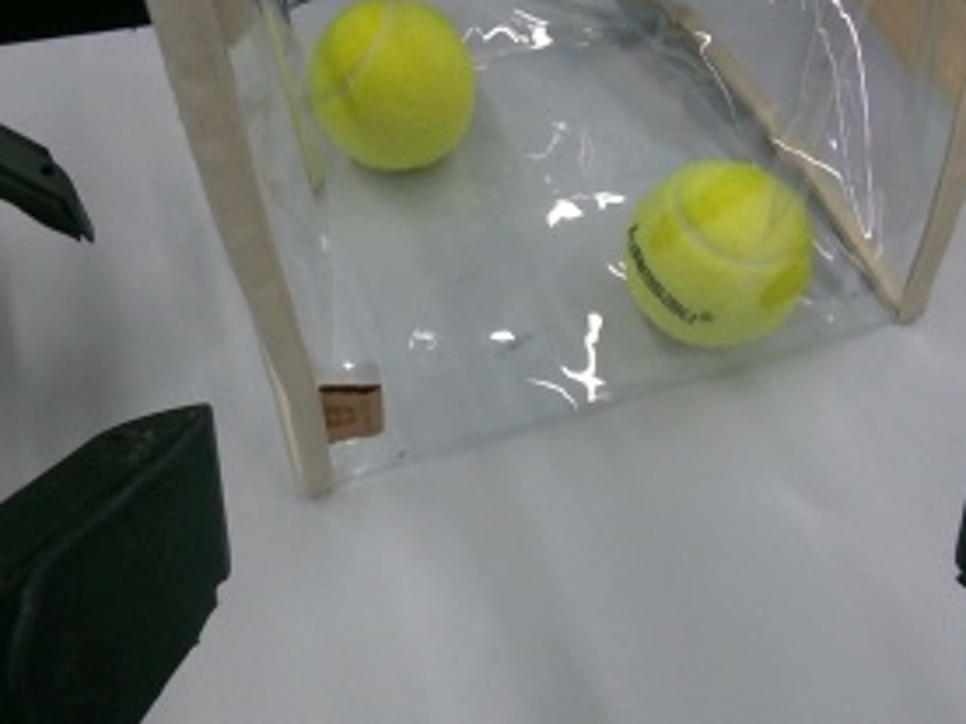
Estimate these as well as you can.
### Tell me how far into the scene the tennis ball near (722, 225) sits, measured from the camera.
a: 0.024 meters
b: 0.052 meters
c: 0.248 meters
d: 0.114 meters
c: 0.248 meters

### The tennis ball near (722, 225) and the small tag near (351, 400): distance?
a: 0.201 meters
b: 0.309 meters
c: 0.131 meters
c: 0.131 meters

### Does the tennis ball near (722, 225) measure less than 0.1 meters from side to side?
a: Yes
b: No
a: Yes

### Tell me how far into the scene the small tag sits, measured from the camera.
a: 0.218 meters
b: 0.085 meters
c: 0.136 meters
a: 0.218 meters

